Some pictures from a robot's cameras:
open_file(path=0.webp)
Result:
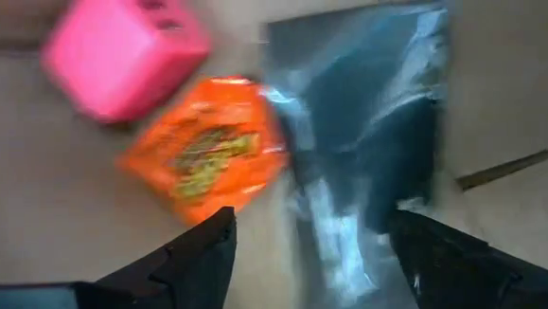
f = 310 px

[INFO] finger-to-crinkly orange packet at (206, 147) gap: 6.2 cm
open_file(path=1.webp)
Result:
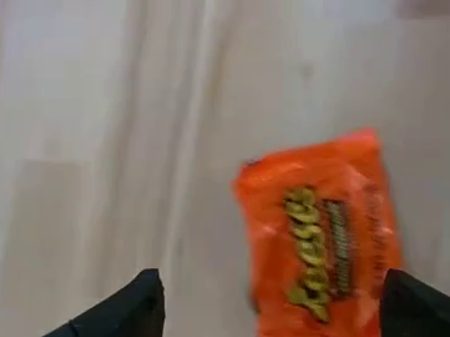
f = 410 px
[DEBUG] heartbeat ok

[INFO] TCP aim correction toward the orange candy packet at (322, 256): right by 1.4 cm and up by 0.4 cm
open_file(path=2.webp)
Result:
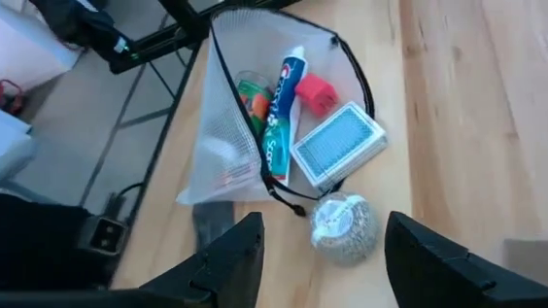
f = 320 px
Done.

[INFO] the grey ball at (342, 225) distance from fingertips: 16.4 cm
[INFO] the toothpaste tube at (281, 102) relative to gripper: left by 3.5 cm, up by 0.3 cm and forward by 29.6 cm
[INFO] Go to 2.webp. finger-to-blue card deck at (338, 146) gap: 23.7 cm
